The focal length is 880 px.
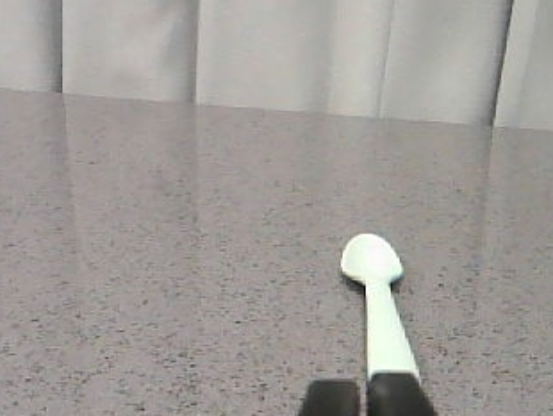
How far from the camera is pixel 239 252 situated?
49.5 centimetres

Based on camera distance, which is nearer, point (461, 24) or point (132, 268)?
point (132, 268)

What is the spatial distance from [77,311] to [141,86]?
0.42 meters

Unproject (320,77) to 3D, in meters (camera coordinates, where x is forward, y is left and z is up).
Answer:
(0.804, -0.039, 0.118)

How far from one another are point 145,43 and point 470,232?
383 millimetres

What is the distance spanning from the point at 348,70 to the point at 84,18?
234 millimetres

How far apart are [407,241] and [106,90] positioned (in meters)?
0.39

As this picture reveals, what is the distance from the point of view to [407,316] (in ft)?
1.41

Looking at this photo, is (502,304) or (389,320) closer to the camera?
(389,320)

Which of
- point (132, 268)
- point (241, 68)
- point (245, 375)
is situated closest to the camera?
point (245, 375)

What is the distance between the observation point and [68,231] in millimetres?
518

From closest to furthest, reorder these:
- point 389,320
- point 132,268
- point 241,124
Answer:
point 389,320
point 132,268
point 241,124

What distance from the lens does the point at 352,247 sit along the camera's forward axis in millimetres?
480

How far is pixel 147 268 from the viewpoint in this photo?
0.47 meters

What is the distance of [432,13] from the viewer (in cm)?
76.5

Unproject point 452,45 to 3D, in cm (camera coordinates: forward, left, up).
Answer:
(77.7, -15.5, 14.3)

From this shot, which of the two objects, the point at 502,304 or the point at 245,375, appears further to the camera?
the point at 502,304

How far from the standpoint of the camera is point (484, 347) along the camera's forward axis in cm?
40.3

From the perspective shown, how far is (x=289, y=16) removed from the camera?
0.78 meters

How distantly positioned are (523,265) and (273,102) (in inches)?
14.50

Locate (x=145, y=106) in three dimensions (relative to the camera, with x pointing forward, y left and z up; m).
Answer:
(0.793, 0.114, 0.089)

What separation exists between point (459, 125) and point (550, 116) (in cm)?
8.5

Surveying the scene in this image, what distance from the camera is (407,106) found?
797 mm
